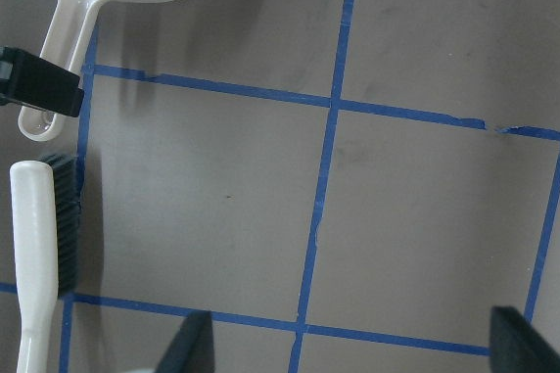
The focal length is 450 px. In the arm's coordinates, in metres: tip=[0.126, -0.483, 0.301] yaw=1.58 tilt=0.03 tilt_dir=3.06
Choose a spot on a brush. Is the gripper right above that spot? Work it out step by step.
Brush: pixel (44, 196)
Spot straight below the gripper: (327, 193)
Offset right in the image: about -0.255 m
Offset up in the image: about 0.010 m
Image right, in the arm's axes = (cos(yaw), sin(yaw)) = (cos(1.58), sin(1.58)) = (-0.009, 1.000)
Image up, in the arm's axes = (-sin(yaw), cos(yaw)) = (-1.000, -0.009)
Move = offset right * image right + offset up * image up = -0.255 * (-0.009, 1.000) + 0.010 * (-1.000, -0.009) = (-0.008, -0.255) m
Goal = tip + move = (0.126, -0.483) + (-0.008, -0.255) = (0.118, -0.738) m
Distance to move = sqrt((-0.008)^2 + (-0.255)^2) = 0.255 m
Lined up (within 0.02 m)? 0.255 >= 0.02, so no
